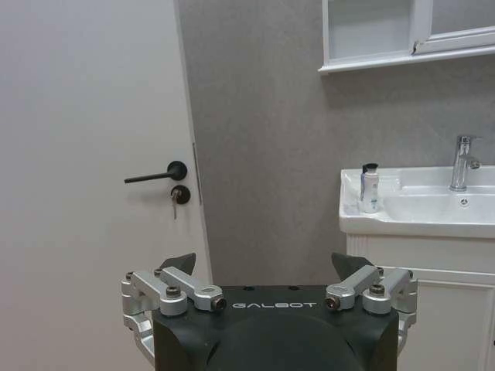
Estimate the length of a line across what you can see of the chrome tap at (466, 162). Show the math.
Actual size: about 18.9 cm
Opposite edges: (462, 191), (471, 135)
Apparent size = sqrt((471 - 462)^2 + (191 - 135)^2) = 57 px
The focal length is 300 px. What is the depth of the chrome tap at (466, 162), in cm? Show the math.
Distance = focal length * actual size / apparent size = 300 * 18.9 / 57 = 99.5 cm
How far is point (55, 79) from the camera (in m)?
0.76
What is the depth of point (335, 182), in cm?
122.1
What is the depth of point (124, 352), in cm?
96.2
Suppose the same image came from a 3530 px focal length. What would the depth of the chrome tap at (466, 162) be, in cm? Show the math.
Distance = focal length * actual size / apparent size = 3530 * 18.9 / 57 = 1170.5 cm
